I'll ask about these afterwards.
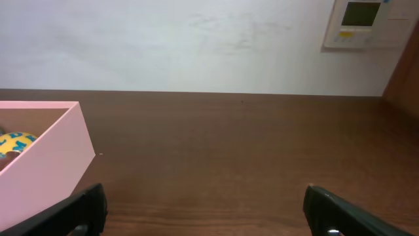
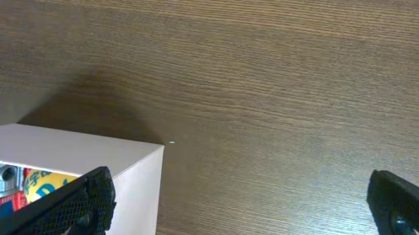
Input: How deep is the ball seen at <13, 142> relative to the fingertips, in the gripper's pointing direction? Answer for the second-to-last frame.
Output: 17.3 centimetres in the pointing direction.
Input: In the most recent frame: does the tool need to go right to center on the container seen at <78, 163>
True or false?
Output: False
